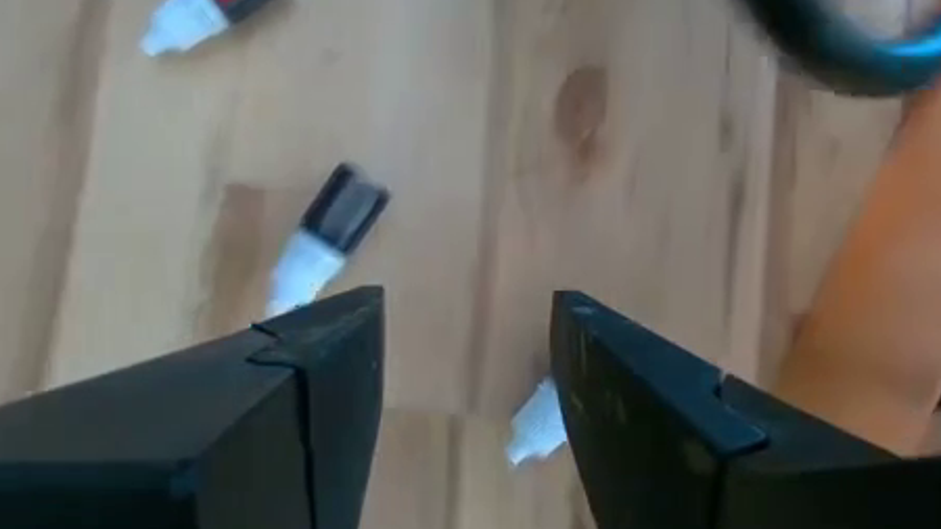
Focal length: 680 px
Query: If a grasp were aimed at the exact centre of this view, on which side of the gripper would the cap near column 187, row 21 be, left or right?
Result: Left.
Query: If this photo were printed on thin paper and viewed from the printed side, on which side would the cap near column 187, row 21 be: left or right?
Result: Left.
